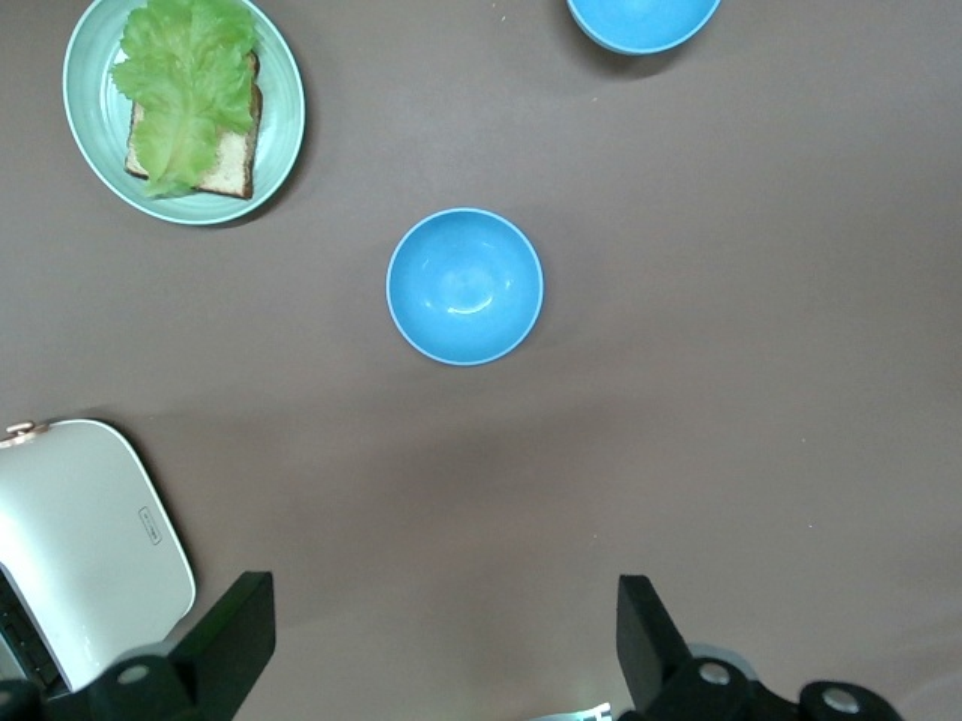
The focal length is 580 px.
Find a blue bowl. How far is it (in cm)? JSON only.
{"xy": [466, 286], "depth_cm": 54.3}
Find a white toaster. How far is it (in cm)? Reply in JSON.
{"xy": [90, 543], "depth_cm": 48.5}
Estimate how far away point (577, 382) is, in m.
0.58
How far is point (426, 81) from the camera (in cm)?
51.5
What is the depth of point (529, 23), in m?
0.51
